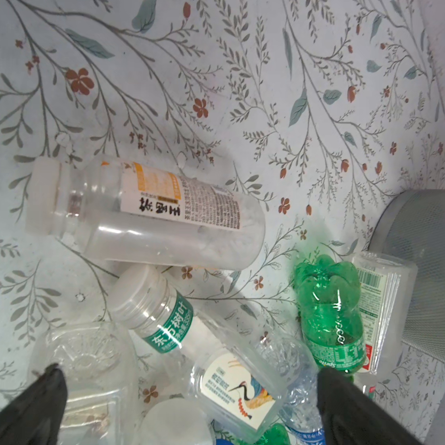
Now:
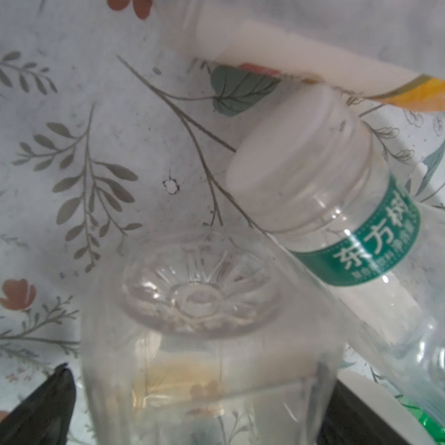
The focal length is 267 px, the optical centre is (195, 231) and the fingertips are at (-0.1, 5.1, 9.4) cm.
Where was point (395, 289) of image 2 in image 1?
[181, 354]
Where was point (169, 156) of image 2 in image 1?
[80, 282]
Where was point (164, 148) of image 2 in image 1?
[77, 278]
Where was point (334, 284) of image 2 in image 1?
[160, 350]
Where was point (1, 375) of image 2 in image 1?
out of view
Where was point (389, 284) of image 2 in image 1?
[179, 351]
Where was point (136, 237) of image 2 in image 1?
[57, 326]
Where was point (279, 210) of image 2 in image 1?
[129, 319]
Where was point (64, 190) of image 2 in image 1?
[17, 303]
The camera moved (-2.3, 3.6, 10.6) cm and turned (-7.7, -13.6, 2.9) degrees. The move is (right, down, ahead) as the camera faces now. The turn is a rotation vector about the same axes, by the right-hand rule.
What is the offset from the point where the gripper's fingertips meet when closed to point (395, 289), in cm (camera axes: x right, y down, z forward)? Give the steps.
Match in image 1: (181, 354)
Lens distortion: small
Corrected for the turn = (181, 354) rotated by (7.7, 13.6, -2.9) degrees = (249, 313)
Shift in x = 249 - 395 = -146 px
Pixels from centre = 249 - 195 = 54 px
Depth = (focal length · move right - pixels from centre · move ahead) / shift = (267 · (-2.3) - 54 · 10.6) / (-146) = (-614.1 - 572.4) / (-146) = -1186.5 / (-146) = 8.1 cm
Right of the camera = (x - centre x) · depth / focal length = (395 - 195) · 8.1 / 267 = 6.1 cm
Down from the camera = (y - centre y) · depth / focal length = (289 - 231) · 8.1 / 267 = 1.8 cm
From the fingertips = (right, down, depth) - fingertips = (6.1, 1.8, 8.1) - (-0.1, 5.1, 9.4) = (6.2, -3.3, -1.3) cm
Between the fingers? no
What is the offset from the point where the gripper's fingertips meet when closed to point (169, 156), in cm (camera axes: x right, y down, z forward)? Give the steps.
Match in image 1: (80, 282)
Lens distortion: small, but non-square pixels can throw off triangulation
Depth by eye ≈ 9.9 cm
Right of the camera ≈ -0.9 cm
Down from the camera ≈ -2.6 cm
From the fingertips = (right, down, depth) - fingertips = (-0.9, -2.6, 9.9) - (-0.1, 5.1, 9.4) = (-0.8, -7.7, 0.5) cm
Between the fingers? no
